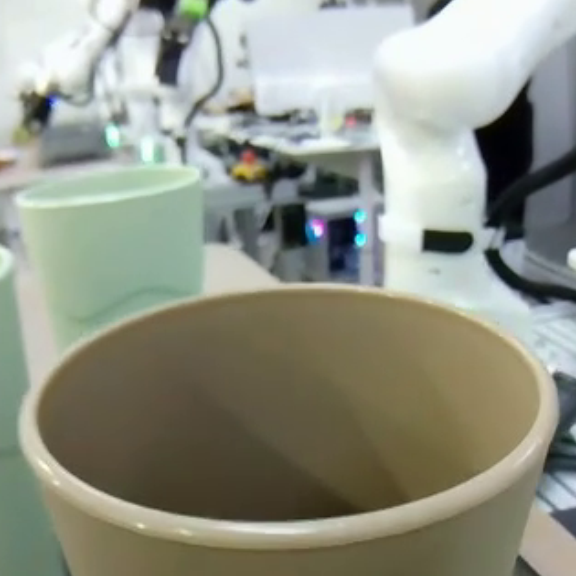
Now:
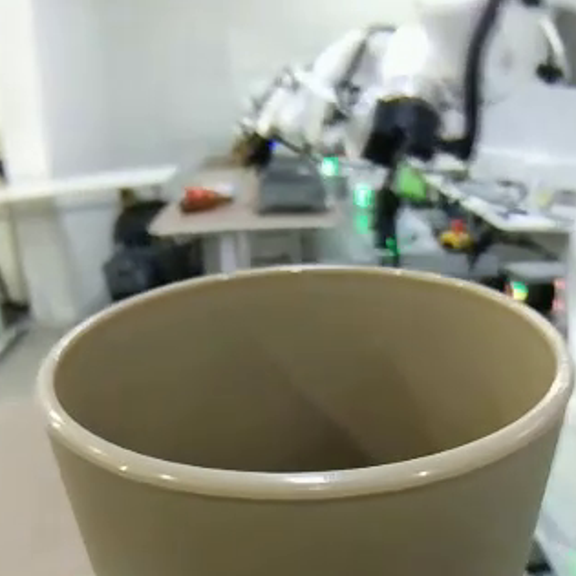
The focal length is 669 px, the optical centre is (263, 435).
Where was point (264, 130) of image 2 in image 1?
[42, 87]
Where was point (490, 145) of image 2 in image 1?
[272, 76]
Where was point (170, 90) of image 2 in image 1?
out of view
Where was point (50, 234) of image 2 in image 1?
out of view
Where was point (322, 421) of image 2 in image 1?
moved
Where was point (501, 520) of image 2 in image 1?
on the gripper
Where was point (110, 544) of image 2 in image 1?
on the gripper
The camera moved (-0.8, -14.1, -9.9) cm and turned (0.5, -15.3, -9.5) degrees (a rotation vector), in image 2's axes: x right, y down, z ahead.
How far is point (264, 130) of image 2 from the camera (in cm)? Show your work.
In image 1: (42, 87)
Lens distortion: too large to triangulate
Depth ~ 198.6 cm
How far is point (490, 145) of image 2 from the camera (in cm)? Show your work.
In image 1: (272, 76)
Lens distortion: too large to triangulate
Depth ~ 202.4 cm
